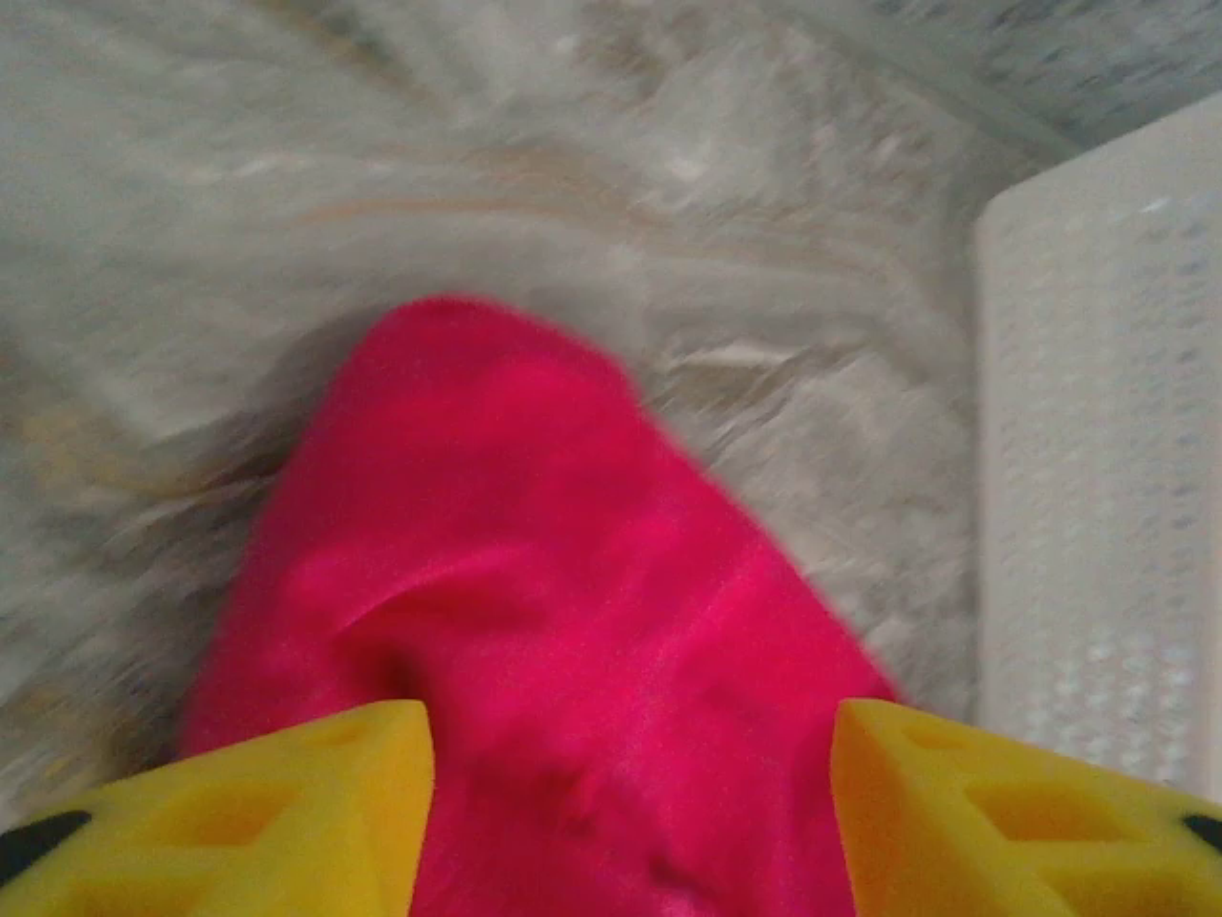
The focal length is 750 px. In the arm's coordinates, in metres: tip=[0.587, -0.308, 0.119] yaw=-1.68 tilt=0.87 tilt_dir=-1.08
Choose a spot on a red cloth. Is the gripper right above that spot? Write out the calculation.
Red cloth: at (485, 459)
Where the gripper would land: (380, 644)
Offset right in the picture ≈ 0.022 m
Offset up in the picture ≈ 0.035 m
Picture right, in the arm's axes = (cos(yaw), sin(yaw)) = (cos(-1.68), sin(-1.68)) = (-0.109, -0.994)
Picture up, in the arm's axes = (-sin(yaw), cos(yaw)) = (0.994, -0.109)
Move = offset right · picture right + offset up · picture up = 0.022 · (-0.109, -0.994) + 0.035 · (0.994, -0.109) = (0.032, -0.026) m
New position = tip + move = (0.587, -0.308) + (0.032, -0.026) = (0.619, -0.334) m
Length of the move = √(0.032² + (-0.026)²) = 0.041 m
Lined up (within 0.02 m)? 0.041 ≥ 0.02, so no
